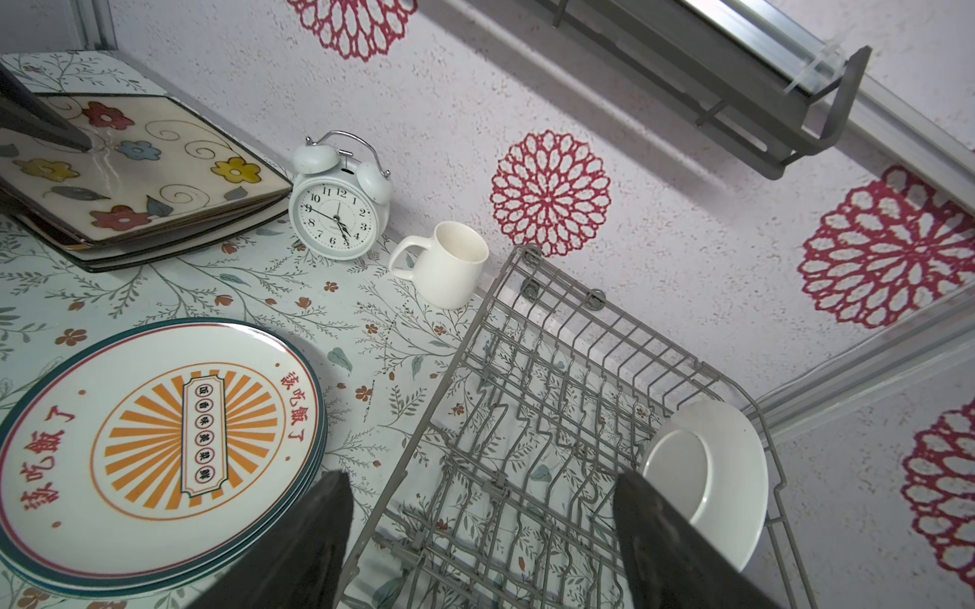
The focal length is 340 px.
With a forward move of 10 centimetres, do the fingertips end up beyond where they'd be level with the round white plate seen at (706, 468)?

No.

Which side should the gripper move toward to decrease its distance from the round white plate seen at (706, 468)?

Right.

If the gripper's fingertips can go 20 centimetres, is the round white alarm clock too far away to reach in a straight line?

Yes.

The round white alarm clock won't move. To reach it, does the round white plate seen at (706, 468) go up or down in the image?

Up.

